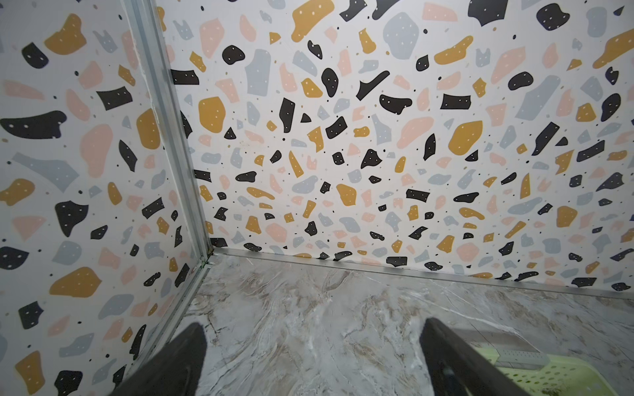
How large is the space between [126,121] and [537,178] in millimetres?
783

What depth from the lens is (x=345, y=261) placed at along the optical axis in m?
0.62

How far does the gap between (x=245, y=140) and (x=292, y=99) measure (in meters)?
0.12

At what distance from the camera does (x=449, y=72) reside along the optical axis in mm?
380

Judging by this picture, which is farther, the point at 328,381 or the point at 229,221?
the point at 229,221

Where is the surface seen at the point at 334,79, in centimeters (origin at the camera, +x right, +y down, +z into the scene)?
(3.7, -21.2, 39.4)

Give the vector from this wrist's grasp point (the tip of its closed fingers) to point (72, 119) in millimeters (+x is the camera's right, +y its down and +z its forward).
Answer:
(-307, -156, 190)

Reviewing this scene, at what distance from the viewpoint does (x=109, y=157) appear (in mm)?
337

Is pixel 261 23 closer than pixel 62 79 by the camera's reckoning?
No

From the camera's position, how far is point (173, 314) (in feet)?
1.59

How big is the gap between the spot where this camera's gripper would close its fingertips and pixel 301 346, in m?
0.38

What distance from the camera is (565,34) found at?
0.34 meters

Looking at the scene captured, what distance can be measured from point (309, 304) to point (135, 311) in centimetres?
33.1

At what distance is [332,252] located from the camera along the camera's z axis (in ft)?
2.00

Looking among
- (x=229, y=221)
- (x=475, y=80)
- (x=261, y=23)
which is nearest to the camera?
(x=261, y=23)

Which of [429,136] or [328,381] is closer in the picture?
[328,381]

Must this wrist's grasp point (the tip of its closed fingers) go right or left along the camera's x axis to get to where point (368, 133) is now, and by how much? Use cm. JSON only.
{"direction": "right", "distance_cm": 11.0}

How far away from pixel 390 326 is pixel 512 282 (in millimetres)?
408

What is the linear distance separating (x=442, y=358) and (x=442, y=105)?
0.44 m

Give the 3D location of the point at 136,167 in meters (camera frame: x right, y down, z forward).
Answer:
(-0.306, -0.064, 0.384)

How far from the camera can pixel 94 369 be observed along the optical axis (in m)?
0.34

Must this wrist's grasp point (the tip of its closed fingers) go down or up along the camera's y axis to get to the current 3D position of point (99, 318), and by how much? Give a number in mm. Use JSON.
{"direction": "down", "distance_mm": 110}

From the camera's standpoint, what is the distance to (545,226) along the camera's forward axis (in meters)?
0.52

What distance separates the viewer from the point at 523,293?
0.56 metres

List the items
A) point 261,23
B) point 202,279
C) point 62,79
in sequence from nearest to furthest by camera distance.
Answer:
point 62,79 < point 261,23 < point 202,279

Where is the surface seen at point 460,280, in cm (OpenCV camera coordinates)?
(38.5, 17.6, 57.8)

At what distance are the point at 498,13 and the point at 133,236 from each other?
2.238ft
